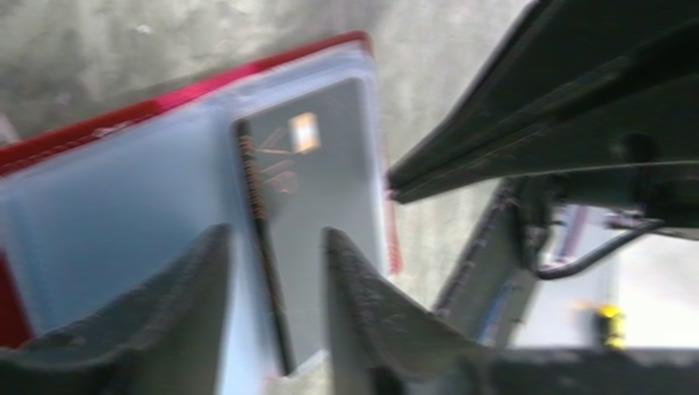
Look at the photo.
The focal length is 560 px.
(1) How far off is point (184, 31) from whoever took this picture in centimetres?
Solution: 14.7
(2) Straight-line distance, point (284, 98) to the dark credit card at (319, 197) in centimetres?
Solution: 3.5
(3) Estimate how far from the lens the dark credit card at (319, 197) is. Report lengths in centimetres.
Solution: 17.5
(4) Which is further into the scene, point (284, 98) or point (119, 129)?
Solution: point (284, 98)
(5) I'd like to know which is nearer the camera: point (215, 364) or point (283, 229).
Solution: point (215, 364)
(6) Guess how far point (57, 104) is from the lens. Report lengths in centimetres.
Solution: 12.0
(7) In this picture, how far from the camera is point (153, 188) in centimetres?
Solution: 13.6
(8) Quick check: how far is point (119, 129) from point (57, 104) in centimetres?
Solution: 1.6
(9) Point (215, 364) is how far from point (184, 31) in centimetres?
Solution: 8.7
